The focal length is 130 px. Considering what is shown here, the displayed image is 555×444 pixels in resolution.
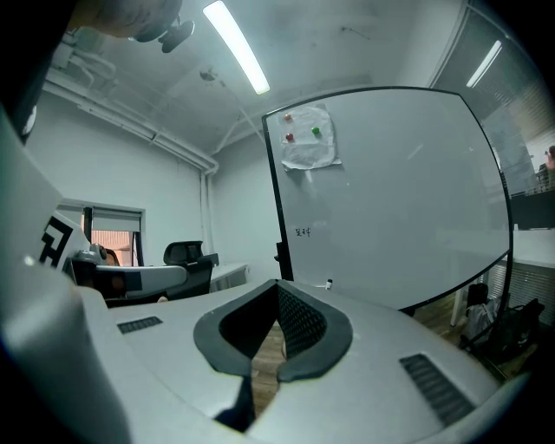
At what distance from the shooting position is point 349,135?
38.9 cm

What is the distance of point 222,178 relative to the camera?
2.736 metres

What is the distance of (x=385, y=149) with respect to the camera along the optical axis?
0.345 m

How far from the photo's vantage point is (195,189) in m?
2.391

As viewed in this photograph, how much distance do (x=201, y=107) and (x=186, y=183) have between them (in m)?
1.465

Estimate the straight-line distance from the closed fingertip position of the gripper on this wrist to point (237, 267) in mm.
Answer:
2414

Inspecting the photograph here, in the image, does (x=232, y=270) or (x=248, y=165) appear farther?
(x=248, y=165)

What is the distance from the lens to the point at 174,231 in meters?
1.839

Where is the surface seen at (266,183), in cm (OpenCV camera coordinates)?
(-20.9, -68.6, 245.9)

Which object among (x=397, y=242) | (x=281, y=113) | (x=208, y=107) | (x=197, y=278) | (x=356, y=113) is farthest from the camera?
(x=208, y=107)

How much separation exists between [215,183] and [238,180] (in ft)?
2.001

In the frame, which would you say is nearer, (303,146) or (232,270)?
(303,146)

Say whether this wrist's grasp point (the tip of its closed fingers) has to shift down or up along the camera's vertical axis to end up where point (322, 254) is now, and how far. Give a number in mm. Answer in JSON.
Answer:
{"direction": "down", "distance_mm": 62}

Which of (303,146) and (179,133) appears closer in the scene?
(303,146)

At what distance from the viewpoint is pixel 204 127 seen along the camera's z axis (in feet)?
7.305

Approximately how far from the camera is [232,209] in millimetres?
2612

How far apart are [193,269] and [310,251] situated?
929 mm

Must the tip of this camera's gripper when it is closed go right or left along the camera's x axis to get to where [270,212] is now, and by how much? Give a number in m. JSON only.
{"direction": "left", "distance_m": 0.114}

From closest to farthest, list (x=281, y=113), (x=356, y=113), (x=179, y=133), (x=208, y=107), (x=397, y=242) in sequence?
1. (x=397, y=242)
2. (x=356, y=113)
3. (x=281, y=113)
4. (x=208, y=107)
5. (x=179, y=133)

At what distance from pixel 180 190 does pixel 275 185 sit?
241.0 centimetres

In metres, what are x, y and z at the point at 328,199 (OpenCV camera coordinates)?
(0.165, -0.066, 0.409)

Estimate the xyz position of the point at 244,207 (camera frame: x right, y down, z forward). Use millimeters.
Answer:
(-664, -227, 2550)

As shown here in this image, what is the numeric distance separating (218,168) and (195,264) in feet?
8.313

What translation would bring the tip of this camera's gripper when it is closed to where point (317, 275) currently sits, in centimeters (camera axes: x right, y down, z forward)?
(14.0, 13.4, 29.9)

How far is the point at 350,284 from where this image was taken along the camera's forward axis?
0.367 metres

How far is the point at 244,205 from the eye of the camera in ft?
8.374

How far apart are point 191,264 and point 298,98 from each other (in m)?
2.922
